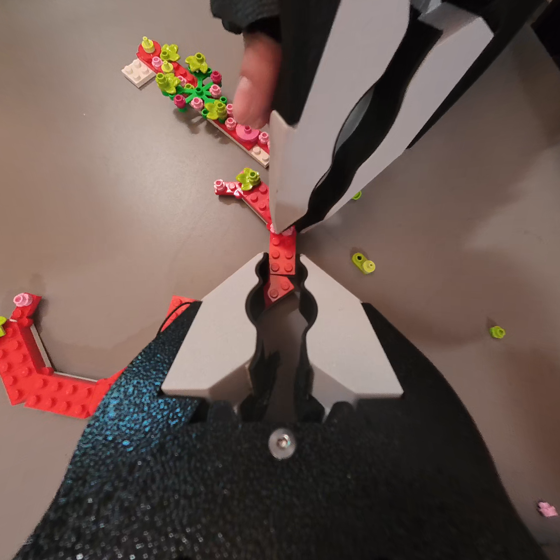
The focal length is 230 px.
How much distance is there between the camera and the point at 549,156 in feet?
0.59

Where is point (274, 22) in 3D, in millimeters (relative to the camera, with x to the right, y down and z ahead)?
(-2, -76, 69)

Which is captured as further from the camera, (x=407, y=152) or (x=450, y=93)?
(x=407, y=152)

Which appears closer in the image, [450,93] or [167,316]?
[450,93]

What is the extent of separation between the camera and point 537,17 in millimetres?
207

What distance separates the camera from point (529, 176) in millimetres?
176

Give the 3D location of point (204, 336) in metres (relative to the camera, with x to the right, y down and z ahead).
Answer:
(-0.025, 0.019, 0.079)

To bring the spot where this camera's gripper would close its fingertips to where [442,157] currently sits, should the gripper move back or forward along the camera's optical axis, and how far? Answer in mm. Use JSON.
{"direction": "forward", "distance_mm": 23}

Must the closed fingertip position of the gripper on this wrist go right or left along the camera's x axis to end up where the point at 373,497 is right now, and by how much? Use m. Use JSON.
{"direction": "right", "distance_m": 0.017}

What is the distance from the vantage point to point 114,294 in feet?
0.47

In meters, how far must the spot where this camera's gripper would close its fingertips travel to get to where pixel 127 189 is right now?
0.11

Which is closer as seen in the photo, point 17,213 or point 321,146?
point 321,146

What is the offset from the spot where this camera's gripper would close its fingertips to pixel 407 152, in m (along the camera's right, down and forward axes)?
(0.095, -0.080, 0.022)

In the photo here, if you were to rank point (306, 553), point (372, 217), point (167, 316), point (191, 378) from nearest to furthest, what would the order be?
point (306, 553) < point (191, 378) < point (167, 316) < point (372, 217)

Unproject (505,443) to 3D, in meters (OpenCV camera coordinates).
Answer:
(0.134, 0.097, 0.139)

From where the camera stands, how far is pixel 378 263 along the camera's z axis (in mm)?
157

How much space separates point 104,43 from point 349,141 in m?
0.22

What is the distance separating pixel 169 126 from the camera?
169 millimetres

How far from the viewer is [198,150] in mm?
167

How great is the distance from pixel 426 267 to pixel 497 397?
88 millimetres

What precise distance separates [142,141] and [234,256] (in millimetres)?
107

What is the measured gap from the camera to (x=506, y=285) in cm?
15.9

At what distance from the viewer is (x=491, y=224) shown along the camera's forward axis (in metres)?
0.17

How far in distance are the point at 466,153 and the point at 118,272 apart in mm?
260

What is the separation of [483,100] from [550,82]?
0.210 feet

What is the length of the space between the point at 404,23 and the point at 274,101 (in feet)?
0.13

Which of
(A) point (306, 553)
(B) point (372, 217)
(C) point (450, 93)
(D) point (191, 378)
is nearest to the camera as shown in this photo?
(A) point (306, 553)
